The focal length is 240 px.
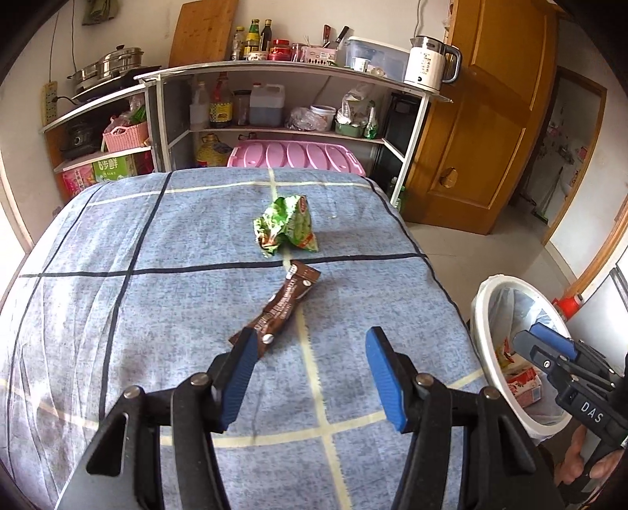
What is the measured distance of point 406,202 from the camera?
1191 millimetres

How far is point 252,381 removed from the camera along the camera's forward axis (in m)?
0.154

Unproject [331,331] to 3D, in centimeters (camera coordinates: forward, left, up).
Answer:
(18.9, -1.6, -4.9)

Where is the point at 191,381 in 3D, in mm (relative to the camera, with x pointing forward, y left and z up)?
(70, 41, -39)

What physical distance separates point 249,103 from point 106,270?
41.21 inches

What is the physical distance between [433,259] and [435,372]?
1072 mm

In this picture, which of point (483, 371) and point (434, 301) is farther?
point (434, 301)

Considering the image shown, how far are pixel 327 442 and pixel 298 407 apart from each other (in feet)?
0.106

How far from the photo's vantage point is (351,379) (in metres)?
0.163

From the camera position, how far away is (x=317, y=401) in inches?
5.93

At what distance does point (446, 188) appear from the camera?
1126 mm

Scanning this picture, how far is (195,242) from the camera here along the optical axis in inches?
9.43

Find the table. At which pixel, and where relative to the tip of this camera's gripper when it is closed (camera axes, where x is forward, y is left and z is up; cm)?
(118,314), offset (3.4, 17.4, -0.6)

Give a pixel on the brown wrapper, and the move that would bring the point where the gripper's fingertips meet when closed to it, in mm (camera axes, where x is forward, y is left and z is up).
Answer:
(281, 308), offset (57, 23, 4)

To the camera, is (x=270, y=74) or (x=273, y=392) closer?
(x=273, y=392)

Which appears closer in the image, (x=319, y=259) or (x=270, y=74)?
(x=319, y=259)

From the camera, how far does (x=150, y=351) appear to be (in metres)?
0.152

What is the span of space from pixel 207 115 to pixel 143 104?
0.356m

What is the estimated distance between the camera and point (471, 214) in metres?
1.241
